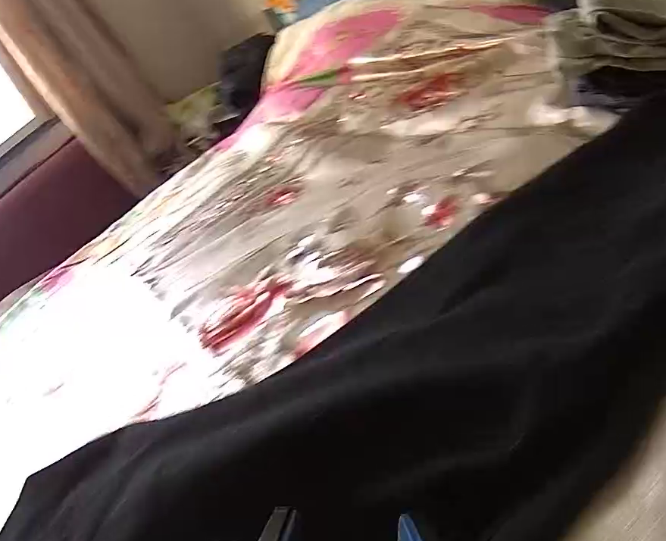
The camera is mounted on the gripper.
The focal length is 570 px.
Measure the point at column 76, row 159 to the point at column 54, row 132, straight line. Give it in cm. Roughly is fine. Use a full sentence.
As the crow flies, the point at column 76, row 159 to the point at column 54, row 132 is 19 cm.

Measure the straight-line distance from the point at column 587, row 10 to the point at column 32, row 122. Give it in cm. Roughly is fine. Use a full sentence.
The 3D distance between the point at column 587, row 10 and the point at column 32, row 122 comes to 216 cm.

Identify whichever of the point at column 270, row 67 and the point at column 267, row 142 lies farther from the camera. Use a full sentence.
Comparing the point at column 270, row 67 with the point at column 267, row 142, the object at greater depth is the point at column 270, row 67.

